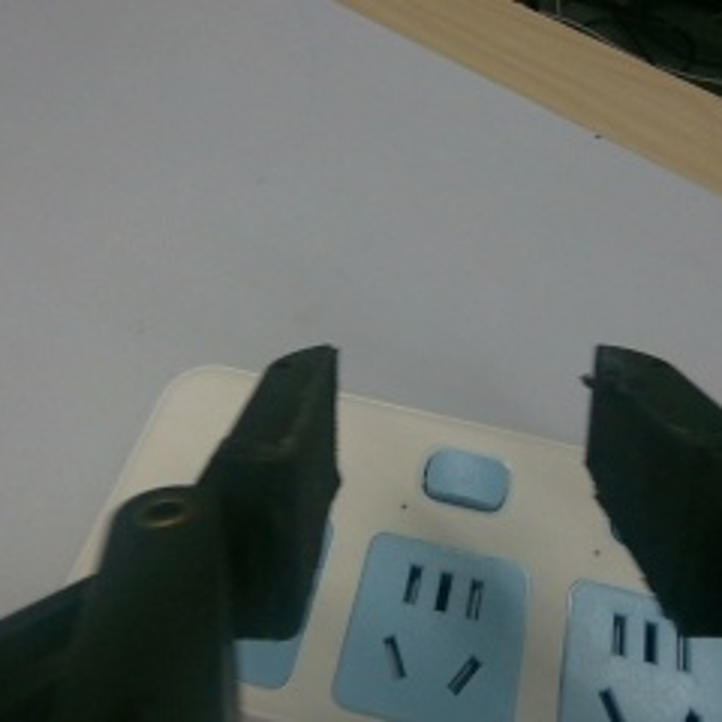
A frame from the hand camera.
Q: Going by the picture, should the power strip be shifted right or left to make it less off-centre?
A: left
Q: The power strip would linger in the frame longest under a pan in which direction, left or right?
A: right
